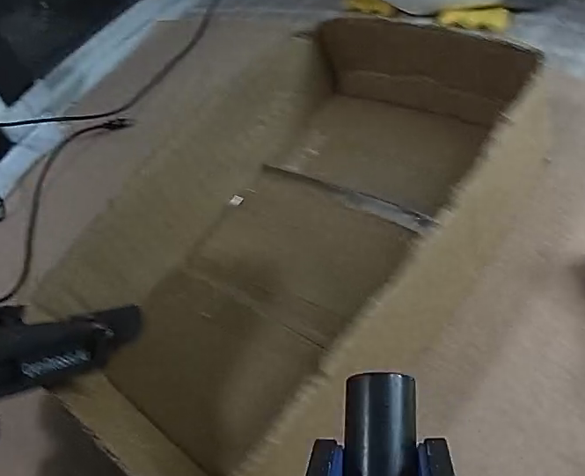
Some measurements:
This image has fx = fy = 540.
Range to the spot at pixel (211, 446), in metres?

The spot at pixel (211, 446) is at a depth of 0.239 m.

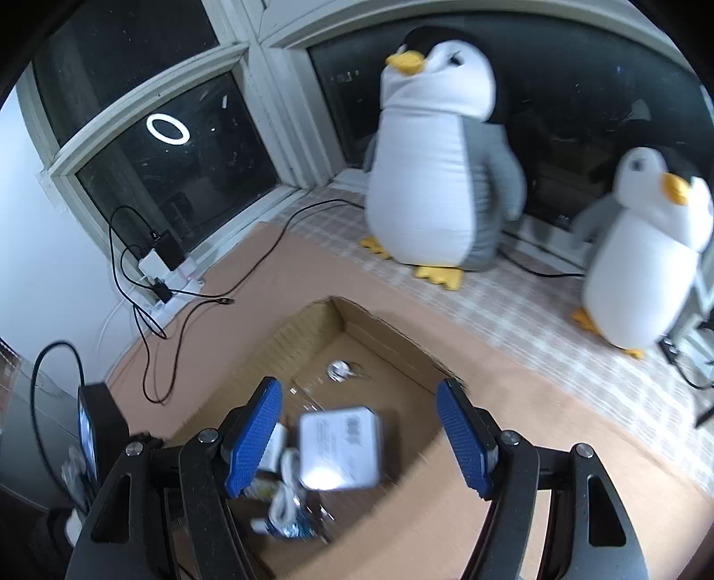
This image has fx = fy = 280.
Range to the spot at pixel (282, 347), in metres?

The spot at pixel (282, 347) is at a depth of 0.265 m.

